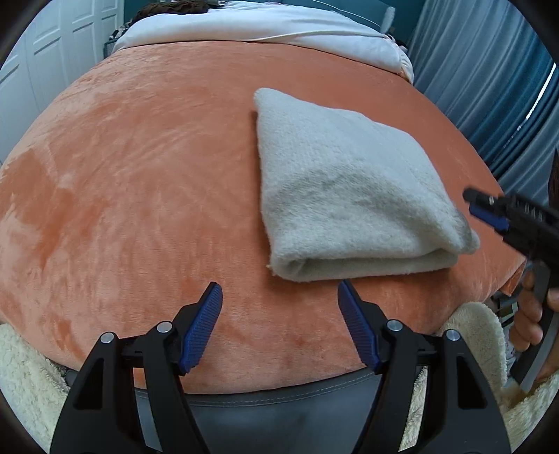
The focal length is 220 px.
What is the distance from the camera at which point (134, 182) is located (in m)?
0.20

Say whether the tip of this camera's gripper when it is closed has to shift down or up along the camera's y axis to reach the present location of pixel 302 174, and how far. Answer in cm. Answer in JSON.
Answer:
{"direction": "up", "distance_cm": 7.6}

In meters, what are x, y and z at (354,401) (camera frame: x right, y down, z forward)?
(0.070, 0.161, 0.140)

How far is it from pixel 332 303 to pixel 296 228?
8.5 cm

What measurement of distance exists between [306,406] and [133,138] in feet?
1.23

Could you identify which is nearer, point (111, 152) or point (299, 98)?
point (111, 152)

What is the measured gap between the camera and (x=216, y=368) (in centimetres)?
13.7

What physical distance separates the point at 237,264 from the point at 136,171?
162mm

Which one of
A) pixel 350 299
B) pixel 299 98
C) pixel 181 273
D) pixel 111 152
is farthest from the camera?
pixel 299 98

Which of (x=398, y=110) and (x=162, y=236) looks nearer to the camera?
(x=162, y=236)

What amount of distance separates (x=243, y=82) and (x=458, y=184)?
1.850 ft

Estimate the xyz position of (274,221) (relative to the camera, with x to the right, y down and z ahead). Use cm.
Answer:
(-0.3, -0.5, 16.6)

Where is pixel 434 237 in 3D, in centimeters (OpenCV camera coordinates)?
(15.9, 1.0, 17.6)

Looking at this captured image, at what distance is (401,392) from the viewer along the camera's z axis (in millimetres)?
41

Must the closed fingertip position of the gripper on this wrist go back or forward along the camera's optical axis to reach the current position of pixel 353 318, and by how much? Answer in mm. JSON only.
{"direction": "back", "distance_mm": 39}

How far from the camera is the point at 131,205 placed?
18.2cm

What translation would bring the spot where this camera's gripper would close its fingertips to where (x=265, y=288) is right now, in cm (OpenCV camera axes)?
(-1.1, 1.8, 5.0)

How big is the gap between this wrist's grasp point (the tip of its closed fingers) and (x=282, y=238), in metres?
0.04

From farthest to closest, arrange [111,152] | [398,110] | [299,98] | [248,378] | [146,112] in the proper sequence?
[398,110], [299,98], [146,112], [111,152], [248,378]

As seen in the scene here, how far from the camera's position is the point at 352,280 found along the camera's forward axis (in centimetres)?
20.1

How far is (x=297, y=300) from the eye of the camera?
0.18 metres

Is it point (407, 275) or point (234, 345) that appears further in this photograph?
point (407, 275)

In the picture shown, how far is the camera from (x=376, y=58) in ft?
2.92

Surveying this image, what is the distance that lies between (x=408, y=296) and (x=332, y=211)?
5.86 inches

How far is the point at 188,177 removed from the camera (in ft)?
0.70

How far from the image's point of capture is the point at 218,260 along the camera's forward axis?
7.20 inches

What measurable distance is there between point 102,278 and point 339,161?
235 mm
